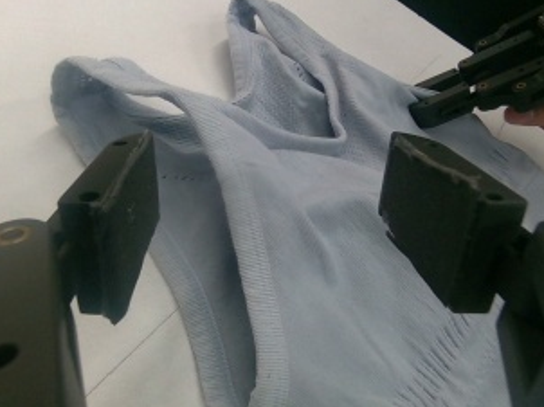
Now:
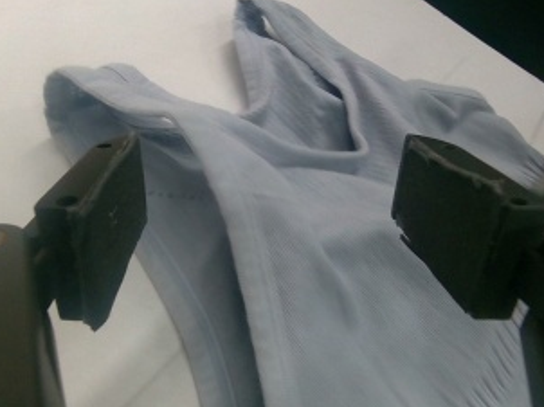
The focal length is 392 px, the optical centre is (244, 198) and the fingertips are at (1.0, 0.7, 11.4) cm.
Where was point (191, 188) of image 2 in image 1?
[184, 169]
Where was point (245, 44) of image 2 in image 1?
[236, 36]
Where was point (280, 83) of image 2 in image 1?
[266, 75]
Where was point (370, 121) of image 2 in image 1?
[348, 112]
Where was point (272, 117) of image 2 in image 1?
[257, 105]
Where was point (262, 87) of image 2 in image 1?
[248, 77]
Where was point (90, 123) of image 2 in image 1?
[90, 111]
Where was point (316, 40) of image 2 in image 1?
[303, 38]
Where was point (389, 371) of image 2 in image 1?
[364, 323]
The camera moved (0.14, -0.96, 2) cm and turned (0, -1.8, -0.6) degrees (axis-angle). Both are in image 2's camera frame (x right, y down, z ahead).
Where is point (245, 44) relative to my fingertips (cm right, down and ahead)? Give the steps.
In image 1: (236, 36)
Lens distortion: small
Without the rotation = (236, 36) rotated by (0, 1.8, 0.6) degrees = (250, 36)
Disparity in y = 36 - 44 = -8 px, too small to triangulate
Depth ~ 25.8 cm
Right of the camera = (x - centre x) * depth / focal length = (245 - 244) * 25.8 / 392 = 0.1 cm
Down from the camera = (y - centre y) * depth / focal length = (44 - 198) * 25.8 / 392 = -10.1 cm
Offset = (right, down, depth) - fingertips = (0.1, -10.1, 25.8) - (1.0, 0.7, 11.4) = (-0.9, -10.8, 14.4) cm
Between the fingers? no
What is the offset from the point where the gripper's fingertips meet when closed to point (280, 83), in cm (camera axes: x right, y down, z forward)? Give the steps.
In image 1: (266, 75)
Lens distortion: small
Without the rotation = (266, 75) rotated by (0, 1.8, 0.6) degrees = (280, 75)
Disparity in y = 75 - 83 = -8 px, too small to triangulate
Depth ~ 24.7 cm
Right of the camera = (x - centre x) * depth / focal length = (280 - 244) * 24.7 / 392 = 2.3 cm
Down from the camera = (y - centre y) * depth / focal length = (83 - 198) * 24.7 / 392 = -7.2 cm
Offset = (right, down, depth) - fingertips = (2.3, -7.2, 24.7) - (1.0, 0.7, 11.4) = (1.3, -7.9, 13.3) cm
Between the fingers? no
